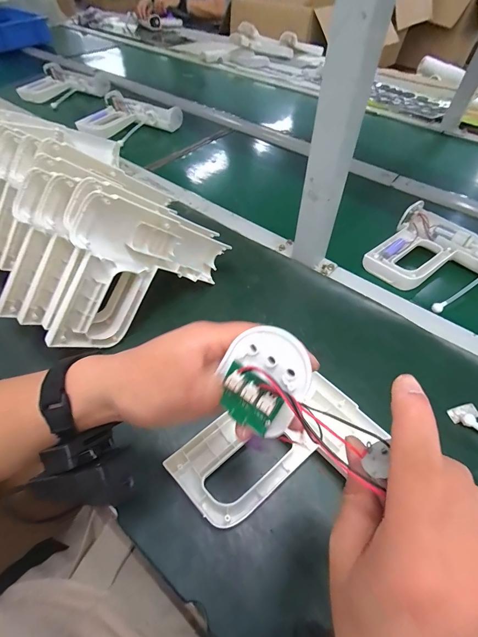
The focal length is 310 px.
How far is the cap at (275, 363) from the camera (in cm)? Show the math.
Opposite edges: (288, 332), (237, 424)
Actual span ≈ 5.7 cm
Span in pixels = sqrt((288 - 237)^2 + (424 - 332)^2) = 105 px
Depth = focal length * actual span / span in pixels = 310 * 5.7 / 105 = 16.8 cm
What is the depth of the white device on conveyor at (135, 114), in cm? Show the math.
Opposite edges: (75, 124), (182, 113)
Actual span ≈ 28.2 cm
Span in pixels = sqrt((182 - 75)^2 + (124 - 113)^2) = 108 px
Depth = focal length * actual span / span in pixels = 310 * 28.2 / 108 = 80.9 cm
